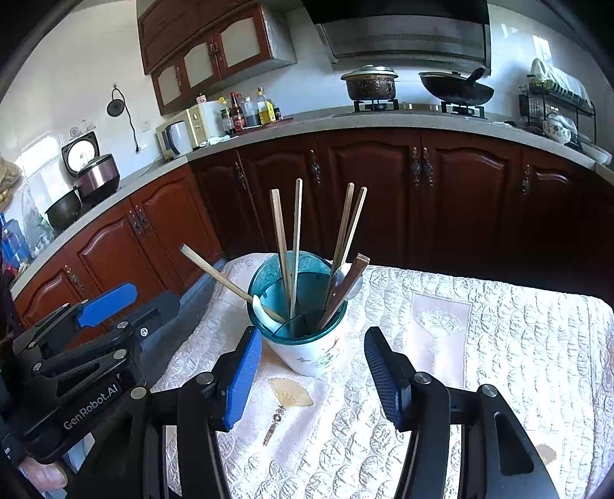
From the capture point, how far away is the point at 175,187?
108.8 centimetres

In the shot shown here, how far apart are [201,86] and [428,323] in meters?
1.682

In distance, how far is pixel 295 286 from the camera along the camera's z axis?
1.023ft

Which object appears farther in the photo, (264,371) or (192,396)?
(264,371)

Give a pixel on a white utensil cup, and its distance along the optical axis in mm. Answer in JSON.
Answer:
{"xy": [313, 354], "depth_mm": 263}

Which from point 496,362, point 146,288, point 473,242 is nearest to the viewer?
point 496,362

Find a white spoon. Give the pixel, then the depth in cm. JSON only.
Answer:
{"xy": [258, 307], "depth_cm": 27.9}

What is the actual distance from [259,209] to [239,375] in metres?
1.162

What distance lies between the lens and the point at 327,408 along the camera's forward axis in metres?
0.276

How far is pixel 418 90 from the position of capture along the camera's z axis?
87.4 centimetres

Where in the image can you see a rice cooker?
(96, 175)

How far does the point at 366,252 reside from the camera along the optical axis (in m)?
1.076

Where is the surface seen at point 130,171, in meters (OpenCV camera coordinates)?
(-1.250, -0.710, 1.193)

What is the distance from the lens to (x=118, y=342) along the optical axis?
8.5 centimetres

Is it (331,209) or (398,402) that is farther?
(331,209)

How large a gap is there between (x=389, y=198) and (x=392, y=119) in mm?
312

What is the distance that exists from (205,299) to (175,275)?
0.237 metres

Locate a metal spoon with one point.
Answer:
(340,276)

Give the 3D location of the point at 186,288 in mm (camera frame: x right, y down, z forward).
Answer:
(-741, 88, 1291)

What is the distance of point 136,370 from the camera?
0.252ft

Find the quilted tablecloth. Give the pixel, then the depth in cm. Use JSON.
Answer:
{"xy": [479, 364], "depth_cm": 25.9}

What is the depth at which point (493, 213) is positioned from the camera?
677 millimetres
